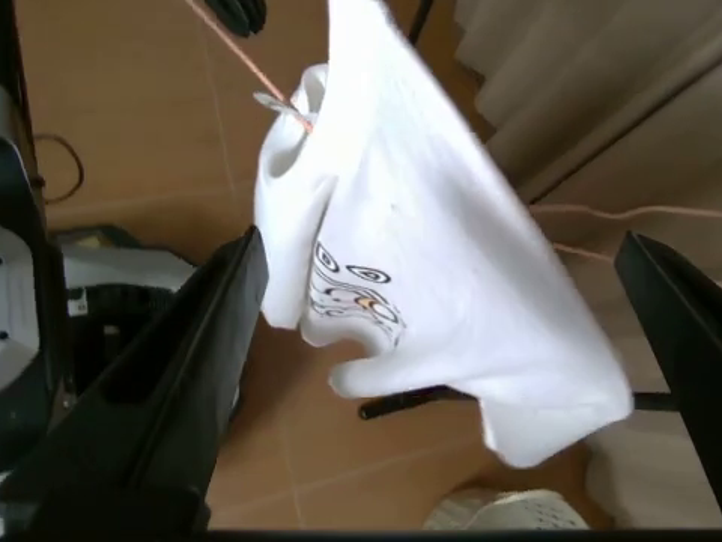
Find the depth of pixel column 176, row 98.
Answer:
1.43 m
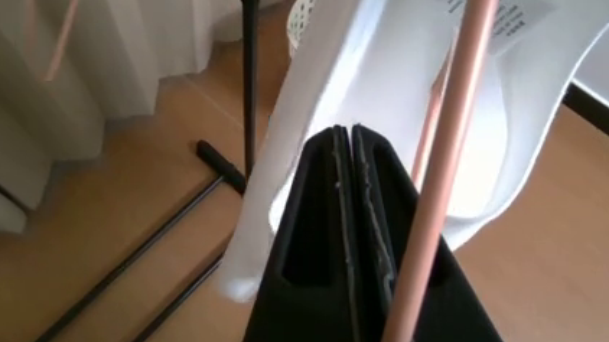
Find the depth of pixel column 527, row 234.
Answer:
1.36 m
